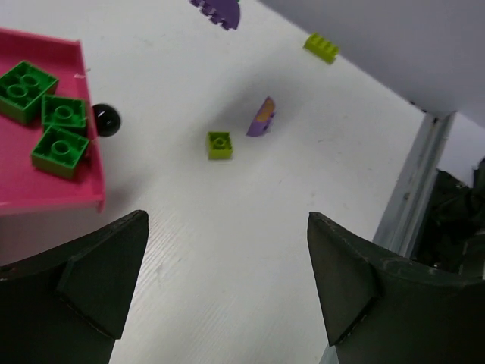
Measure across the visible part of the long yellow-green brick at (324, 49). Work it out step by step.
Actual size ≈ 6.2 cm
Edges: (308, 39), (335, 56)
Apparent size = √((335 - 308)² + (56 - 39)²) = 32 px
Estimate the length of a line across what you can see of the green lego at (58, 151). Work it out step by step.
Actual size ≈ 3.7 cm
Edges: (50, 173), (67, 130)
Apparent size = √((67 - 50)² + (173 - 130)²) = 46 px
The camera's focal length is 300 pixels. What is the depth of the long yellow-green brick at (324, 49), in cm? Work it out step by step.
Distance = focal length × actual size / apparent size = 300 × 6.2 / 32 = 58.1 cm
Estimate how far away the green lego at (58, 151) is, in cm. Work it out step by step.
Distance = focal length × actual size / apparent size = 300 × 3.7 / 46 = 24.1 cm
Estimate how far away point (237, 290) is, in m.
0.347
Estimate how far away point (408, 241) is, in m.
0.435
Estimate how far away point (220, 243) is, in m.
0.368
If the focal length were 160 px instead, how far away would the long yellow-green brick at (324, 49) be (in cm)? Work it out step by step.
Distance = focal length × actual size / apparent size = 160 × 6.2 / 32 = 31.0 cm
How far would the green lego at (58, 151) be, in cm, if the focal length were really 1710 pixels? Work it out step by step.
Distance = focal length × actual size / apparent size = 1710 × 3.7 / 46 = 137.5 cm
